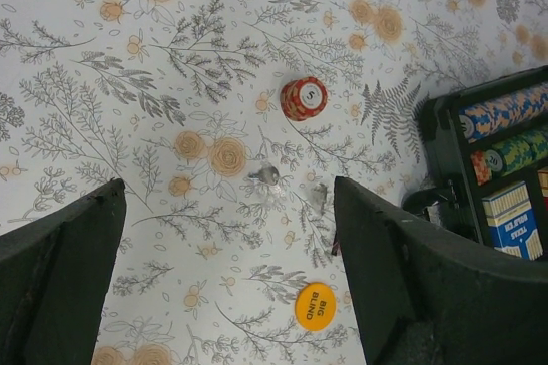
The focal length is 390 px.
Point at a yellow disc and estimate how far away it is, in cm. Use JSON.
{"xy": [315, 306], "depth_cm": 40.9}
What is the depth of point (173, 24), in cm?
37.8
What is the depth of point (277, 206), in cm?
40.5
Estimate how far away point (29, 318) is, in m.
0.080
